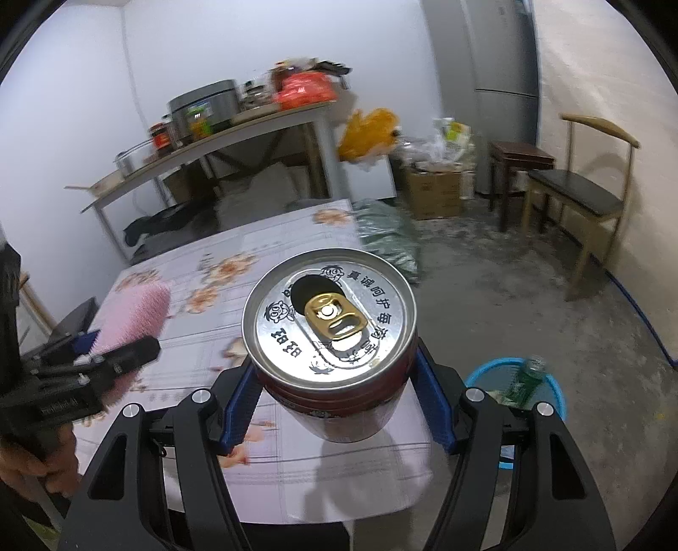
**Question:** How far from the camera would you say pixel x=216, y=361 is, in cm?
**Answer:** 29.6 cm

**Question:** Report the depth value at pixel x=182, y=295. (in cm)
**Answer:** 43.6 cm

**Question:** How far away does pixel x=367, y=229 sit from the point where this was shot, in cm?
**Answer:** 109.5 cm

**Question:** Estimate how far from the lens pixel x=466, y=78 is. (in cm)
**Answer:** 112.5 cm

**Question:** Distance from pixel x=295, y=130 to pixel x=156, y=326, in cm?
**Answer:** 169.5 cm

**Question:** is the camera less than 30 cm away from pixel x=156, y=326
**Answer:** yes

